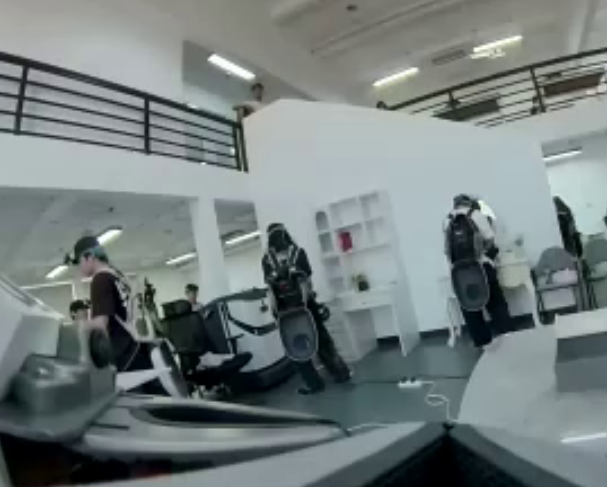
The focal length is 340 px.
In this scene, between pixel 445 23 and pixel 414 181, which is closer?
pixel 414 181

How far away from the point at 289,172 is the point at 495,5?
5590mm

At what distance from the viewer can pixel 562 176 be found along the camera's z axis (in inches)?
179.19

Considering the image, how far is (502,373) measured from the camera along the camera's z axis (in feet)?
2.034

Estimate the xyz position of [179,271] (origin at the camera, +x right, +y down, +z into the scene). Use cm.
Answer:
(-290.9, 63.0, 848.4)

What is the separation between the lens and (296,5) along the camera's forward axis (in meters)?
6.018

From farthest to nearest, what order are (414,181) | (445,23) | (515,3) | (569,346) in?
(445,23) > (515,3) > (414,181) > (569,346)

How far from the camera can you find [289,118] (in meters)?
4.808

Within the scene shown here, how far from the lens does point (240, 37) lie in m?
6.013

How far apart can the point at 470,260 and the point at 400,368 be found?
1.233 m

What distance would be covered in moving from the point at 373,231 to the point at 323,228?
2.277 feet

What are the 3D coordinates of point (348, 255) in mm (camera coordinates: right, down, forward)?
(537, 151, 4231)

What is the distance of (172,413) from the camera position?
157 millimetres

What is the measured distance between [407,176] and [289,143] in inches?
69.76

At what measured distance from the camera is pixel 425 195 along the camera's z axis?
3.727m

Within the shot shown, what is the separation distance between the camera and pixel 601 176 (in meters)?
4.143

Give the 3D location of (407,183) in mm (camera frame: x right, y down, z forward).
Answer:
(1166, -714, 3849)

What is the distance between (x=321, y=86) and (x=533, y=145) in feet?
17.923

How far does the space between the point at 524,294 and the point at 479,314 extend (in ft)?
2.299

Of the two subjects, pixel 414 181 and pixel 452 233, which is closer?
pixel 452 233

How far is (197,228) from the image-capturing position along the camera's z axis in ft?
15.186

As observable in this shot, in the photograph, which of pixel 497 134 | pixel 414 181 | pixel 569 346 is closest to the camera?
pixel 569 346

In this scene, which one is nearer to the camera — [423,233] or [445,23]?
[423,233]
